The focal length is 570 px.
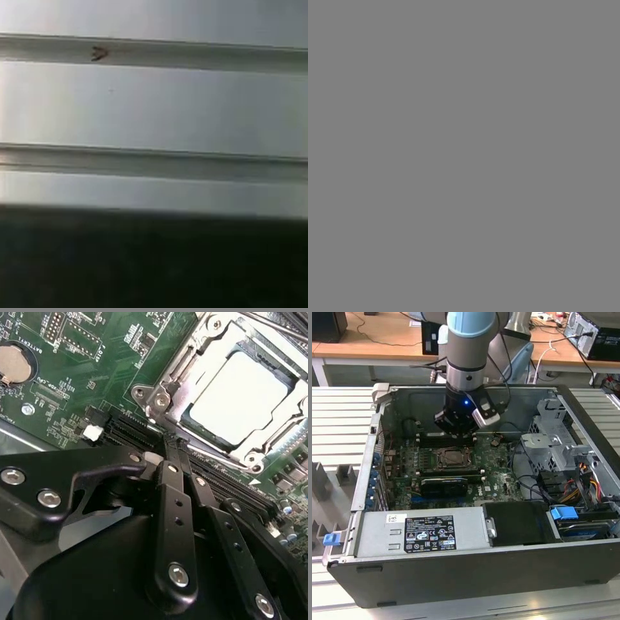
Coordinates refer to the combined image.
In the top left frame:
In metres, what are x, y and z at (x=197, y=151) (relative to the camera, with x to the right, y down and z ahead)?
(0.015, 0.000, 0.202)

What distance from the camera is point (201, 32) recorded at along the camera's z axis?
0.211m

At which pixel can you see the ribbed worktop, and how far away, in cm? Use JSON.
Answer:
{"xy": [143, 90], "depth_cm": 20.7}

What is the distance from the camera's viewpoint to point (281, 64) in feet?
0.691

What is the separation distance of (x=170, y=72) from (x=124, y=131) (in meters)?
0.027

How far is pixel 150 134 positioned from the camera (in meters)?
0.203

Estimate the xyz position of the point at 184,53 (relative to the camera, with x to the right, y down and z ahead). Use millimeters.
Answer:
(11, -36, 211)

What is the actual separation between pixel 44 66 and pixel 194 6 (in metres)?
0.058

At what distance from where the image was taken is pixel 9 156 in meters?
0.201

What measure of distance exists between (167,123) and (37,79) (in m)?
0.049

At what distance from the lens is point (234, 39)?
0.211 meters

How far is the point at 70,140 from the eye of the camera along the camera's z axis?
0.662ft

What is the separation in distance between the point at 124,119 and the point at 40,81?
0.033 meters

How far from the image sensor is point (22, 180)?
7.80 inches

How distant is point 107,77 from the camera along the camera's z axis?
0.681ft
